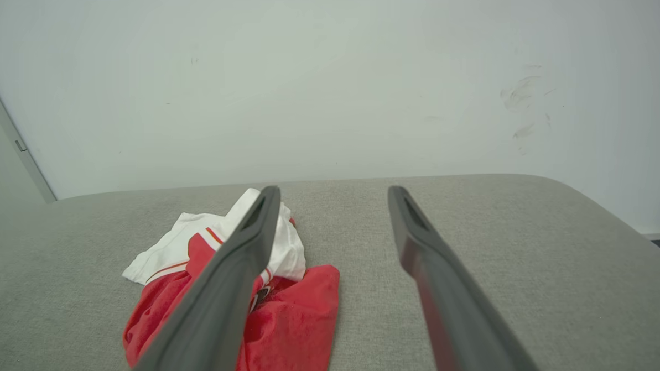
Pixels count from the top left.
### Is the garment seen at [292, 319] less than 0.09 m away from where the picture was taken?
no

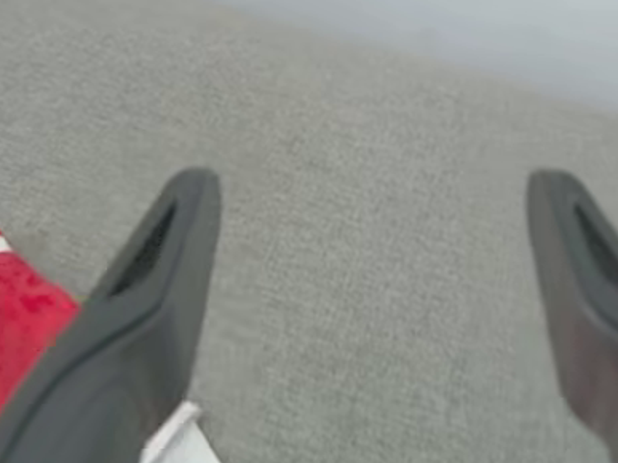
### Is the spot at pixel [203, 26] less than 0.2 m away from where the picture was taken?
no

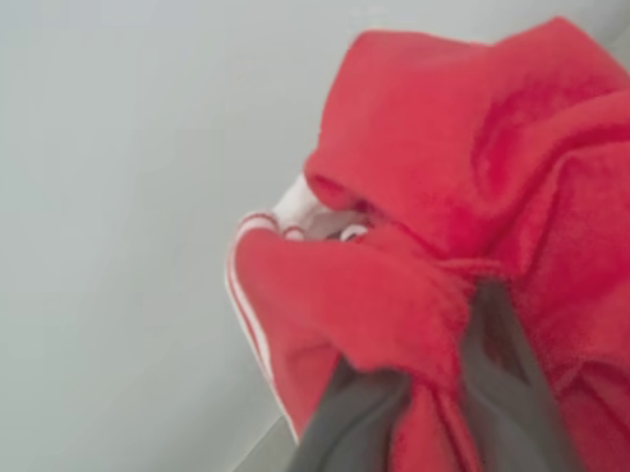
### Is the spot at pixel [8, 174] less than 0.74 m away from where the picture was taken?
yes

